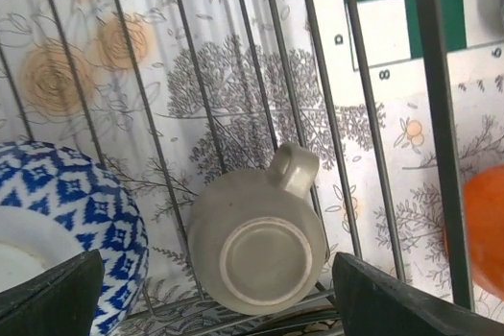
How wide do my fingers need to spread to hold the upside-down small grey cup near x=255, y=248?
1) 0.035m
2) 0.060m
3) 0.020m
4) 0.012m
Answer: 2
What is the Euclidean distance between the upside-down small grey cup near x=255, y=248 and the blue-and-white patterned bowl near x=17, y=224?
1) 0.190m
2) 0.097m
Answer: 2
